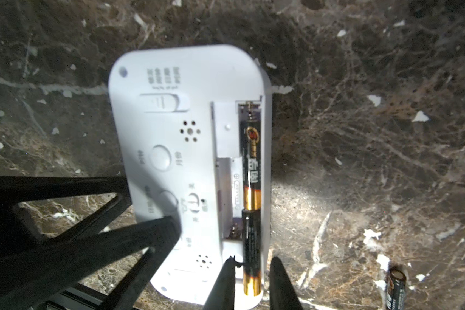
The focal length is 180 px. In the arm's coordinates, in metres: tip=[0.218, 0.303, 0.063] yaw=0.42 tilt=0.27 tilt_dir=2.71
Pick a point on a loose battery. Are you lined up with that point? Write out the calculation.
Loose battery: at (395, 292)
Going straight down, the gripper lands at: (253, 259)
Error right in the image ≈ 0.098 m
Error up in the image ≈ -0.047 m
Image right, in the arm's axes = (cos(yaw), sin(yaw)) = (cos(0.42), sin(0.42)) = (0.913, 0.408)
Image up, in the arm's axes = (-sin(yaw), cos(yaw)) = (-0.408, 0.913)
Move = error right × image right + error up × image up = 0.098 × (0.913, 0.408) + (-0.047) × (-0.408, 0.913) = (0.109, -0.003) m
New position = tip + move = (0.218, 0.303) + (0.109, -0.003) = (0.327, 0.300) m
Distance to move = √(0.109² + (-0.003)²) = 0.109 m
Lined up (within 0.02 m)? 0.109 ≥ 0.02, so no
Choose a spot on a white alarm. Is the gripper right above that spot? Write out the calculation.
White alarm: at (189, 126)
Going straight down, the gripper lands at: (253, 259)
Error right in the image ≈ -0.029 m
Error up in the image ≈ 0.065 m
Image right, in the arm's axes = (cos(yaw), sin(yaw)) = (cos(0.42), sin(0.42)) = (0.913, 0.408)
Image up, in the arm's axes = (-sin(yaw), cos(yaw)) = (-0.408, 0.913)
Move = error right × image right + error up × image up = -0.029 × (0.913, 0.408) + 0.065 × (-0.408, 0.913) = (-0.053, 0.048) m
New position = tip + move = (0.218, 0.303) + (-0.053, 0.048) = (0.165, 0.351) m
Distance to move = √((-0.053)² + 0.048²) = 0.072 m
Lined up (within 0.02 m)? 0.072 ≥ 0.02, so no
